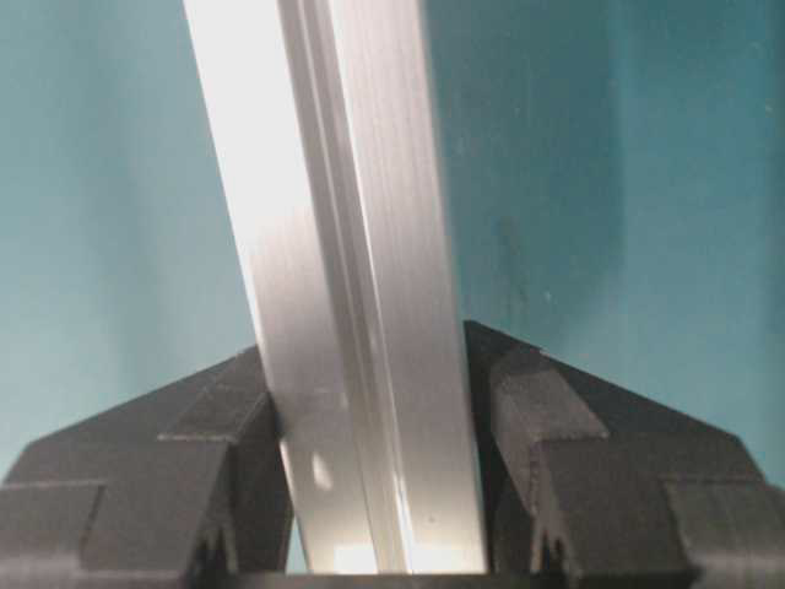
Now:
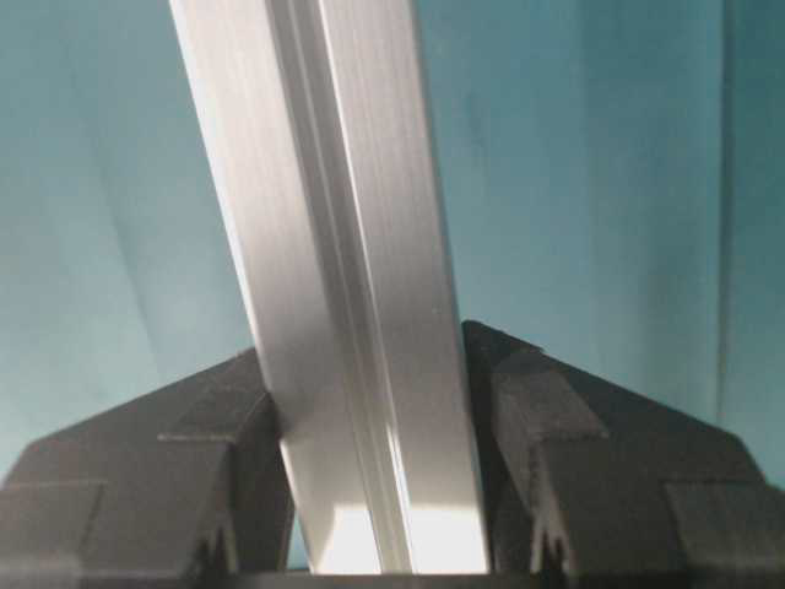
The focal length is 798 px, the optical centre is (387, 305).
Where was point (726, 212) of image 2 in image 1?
out of view
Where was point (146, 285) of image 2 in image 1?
out of view
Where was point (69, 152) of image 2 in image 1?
out of view
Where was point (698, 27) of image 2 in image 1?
out of view
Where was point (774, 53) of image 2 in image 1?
out of view
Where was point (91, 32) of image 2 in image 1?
out of view
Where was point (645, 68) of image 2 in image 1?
out of view
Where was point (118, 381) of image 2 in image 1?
out of view
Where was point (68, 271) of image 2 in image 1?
out of view
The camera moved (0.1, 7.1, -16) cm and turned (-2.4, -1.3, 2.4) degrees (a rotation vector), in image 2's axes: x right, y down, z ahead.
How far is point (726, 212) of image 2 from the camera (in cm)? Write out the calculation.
In image 1: out of view, so can't triangulate
Depth: about 43.2 cm
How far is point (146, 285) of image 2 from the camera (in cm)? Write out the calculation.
In image 1: out of view, so can't triangulate
Depth: about 46.4 cm
